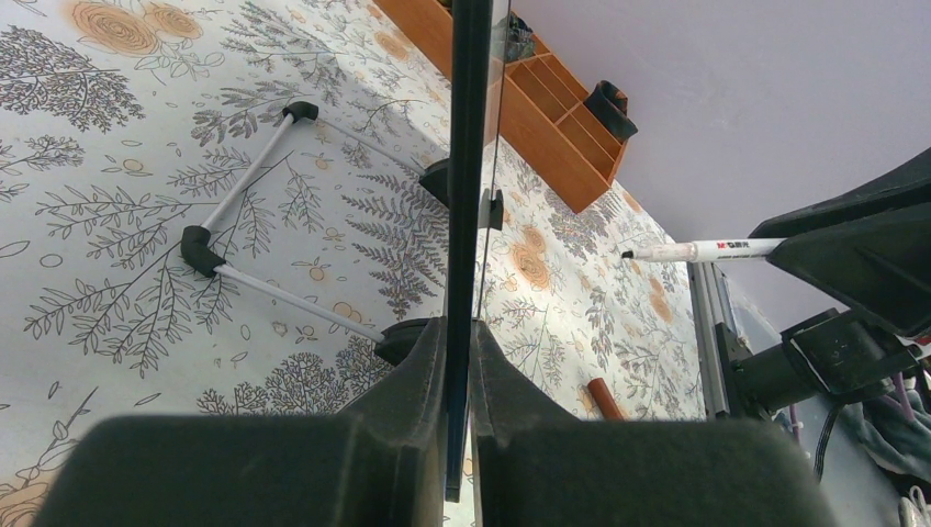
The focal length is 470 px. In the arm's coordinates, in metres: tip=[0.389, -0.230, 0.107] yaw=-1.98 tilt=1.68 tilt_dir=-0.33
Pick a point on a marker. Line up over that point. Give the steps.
Marker: at (709, 249)
Where the gripper would land: (320, 453)
Offset right in the image ≈ 0.108 m
Offset up in the image ≈ 0.068 m
Image right, in the arm's axes = (cos(yaw), sin(yaw)) = (cos(-1.98), sin(-1.98)) = (-0.398, -0.917)
Image up, in the arm's axes = (-sin(yaw), cos(yaw)) = (0.917, -0.398)
Move = offset right · image right + offset up · image up = 0.108 · (-0.398, -0.917) + 0.068 · (0.917, -0.398) = (0.019, -0.126) m
New position = tip + move = (0.389, -0.230) + (0.019, -0.126) = (0.408, -0.356) m
Distance to move = √(0.019² + (-0.126)²) = 0.127 m
Lined up already (within 0.02 m)? 0.127 ≥ 0.02, so no
